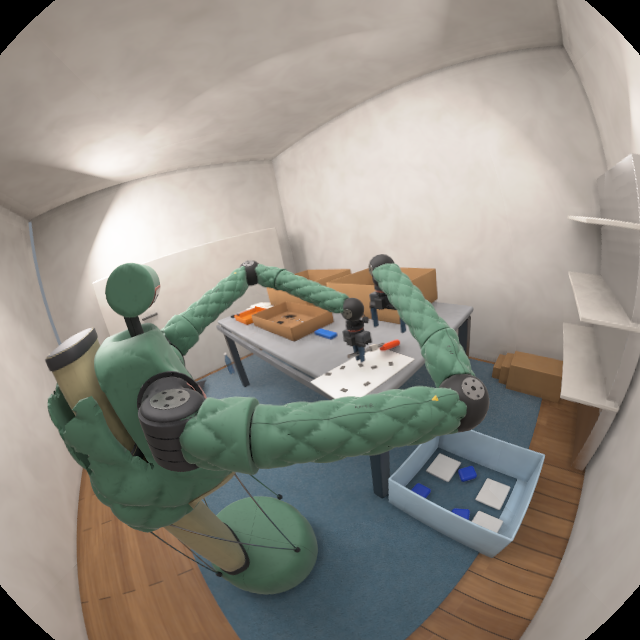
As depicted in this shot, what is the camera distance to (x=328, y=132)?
7.789 ft

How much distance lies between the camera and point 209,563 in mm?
767

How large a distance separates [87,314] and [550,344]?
189.12 inches

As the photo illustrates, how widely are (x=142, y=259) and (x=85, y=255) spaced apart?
80.1 centimetres

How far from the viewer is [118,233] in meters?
2.245

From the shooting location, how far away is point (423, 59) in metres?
1.066

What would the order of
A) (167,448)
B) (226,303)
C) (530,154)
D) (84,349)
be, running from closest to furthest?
(167,448)
(84,349)
(226,303)
(530,154)

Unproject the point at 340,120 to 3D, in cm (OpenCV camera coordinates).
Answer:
(22.9, -223.3, 217.7)

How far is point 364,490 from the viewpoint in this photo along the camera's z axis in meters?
1.162

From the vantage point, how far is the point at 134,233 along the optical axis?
93.76 inches

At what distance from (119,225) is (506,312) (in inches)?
166.28

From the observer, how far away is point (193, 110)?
4.557ft

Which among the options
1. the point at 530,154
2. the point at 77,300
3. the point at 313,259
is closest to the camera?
the point at 530,154

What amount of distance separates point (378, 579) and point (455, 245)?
7.746ft

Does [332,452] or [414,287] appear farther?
[414,287]

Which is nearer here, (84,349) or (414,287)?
(84,349)

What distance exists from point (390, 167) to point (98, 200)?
3404mm

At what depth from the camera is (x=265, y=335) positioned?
1.636 m

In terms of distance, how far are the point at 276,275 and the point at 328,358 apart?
45.8cm

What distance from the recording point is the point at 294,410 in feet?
1.242

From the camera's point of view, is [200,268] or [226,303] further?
[200,268]

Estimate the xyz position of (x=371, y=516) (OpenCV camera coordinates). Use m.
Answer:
(0.265, 1.010, 0.993)

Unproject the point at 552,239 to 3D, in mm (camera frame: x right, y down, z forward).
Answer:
(1702, -589, 1202)
